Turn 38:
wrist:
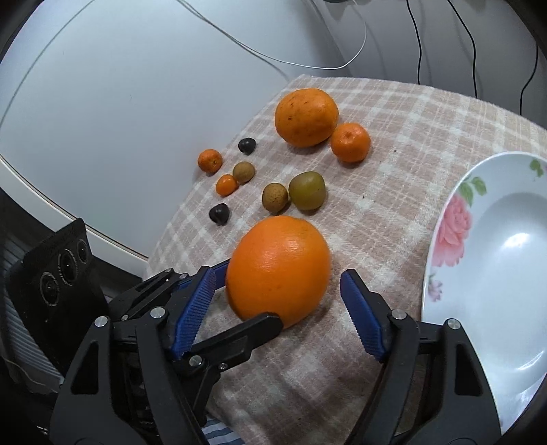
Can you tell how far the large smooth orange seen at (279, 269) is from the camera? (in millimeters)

Depth: 110 mm.

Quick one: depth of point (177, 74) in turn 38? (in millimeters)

262 mm from the camera.

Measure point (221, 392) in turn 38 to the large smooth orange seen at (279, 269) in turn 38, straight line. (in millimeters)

Around 165 mm, point to point.

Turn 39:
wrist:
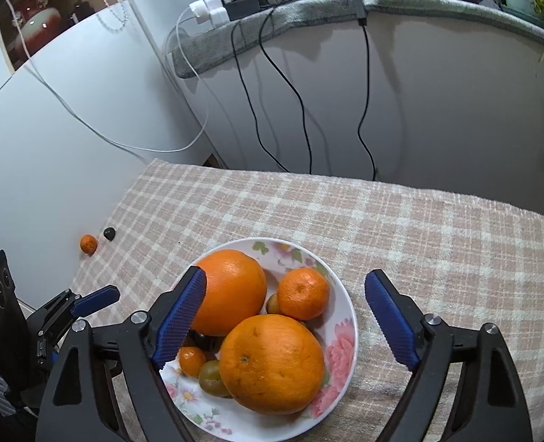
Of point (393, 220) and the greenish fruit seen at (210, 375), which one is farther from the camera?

That would be point (393, 220).

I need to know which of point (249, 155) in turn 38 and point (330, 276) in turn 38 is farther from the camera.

Point (249, 155) in turn 38 is further.

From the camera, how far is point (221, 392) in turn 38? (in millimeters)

The camera is 153 mm from point (221, 392) in turn 38.

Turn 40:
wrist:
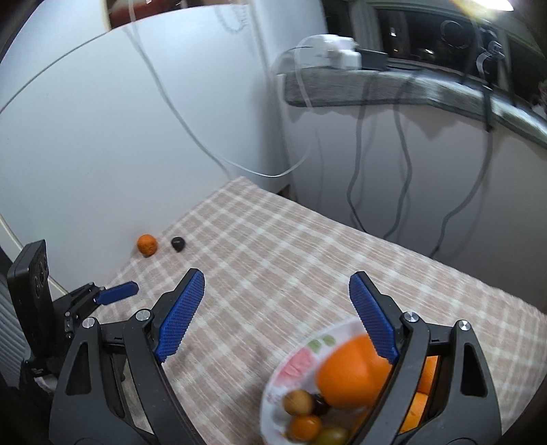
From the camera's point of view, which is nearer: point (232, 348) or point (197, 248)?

Point (232, 348) sits closer.

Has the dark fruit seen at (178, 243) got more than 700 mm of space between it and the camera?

No.

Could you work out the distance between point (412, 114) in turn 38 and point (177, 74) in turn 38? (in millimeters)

Somewhere around 350 mm.

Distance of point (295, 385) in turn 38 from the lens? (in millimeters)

The depth is 126 mm.

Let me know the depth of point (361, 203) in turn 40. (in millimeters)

Close to 510 mm.

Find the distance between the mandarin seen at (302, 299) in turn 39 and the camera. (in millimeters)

154 mm or so.

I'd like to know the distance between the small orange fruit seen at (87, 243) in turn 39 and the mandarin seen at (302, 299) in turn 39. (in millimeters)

I'd say 469 mm.

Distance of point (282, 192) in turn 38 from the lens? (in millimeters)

Around 207 mm.

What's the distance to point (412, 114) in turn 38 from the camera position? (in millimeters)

182 mm from the camera.

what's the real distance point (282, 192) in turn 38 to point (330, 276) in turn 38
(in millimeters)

They're about 94 mm apart.

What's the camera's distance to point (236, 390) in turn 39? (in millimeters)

About 121 mm from the camera.

